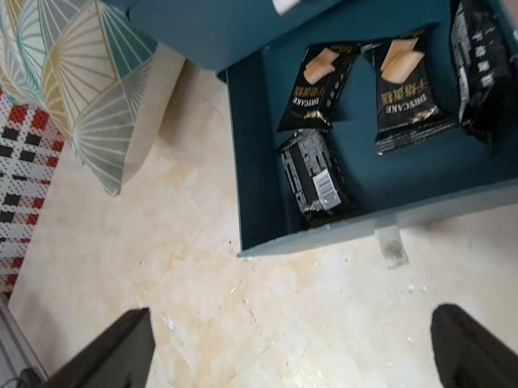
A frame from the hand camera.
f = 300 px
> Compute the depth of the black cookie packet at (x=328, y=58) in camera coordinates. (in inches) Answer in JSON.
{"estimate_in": 9.9}
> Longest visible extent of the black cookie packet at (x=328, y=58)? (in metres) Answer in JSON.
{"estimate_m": 0.075}
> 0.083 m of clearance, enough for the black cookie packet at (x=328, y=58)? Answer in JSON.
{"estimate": true}
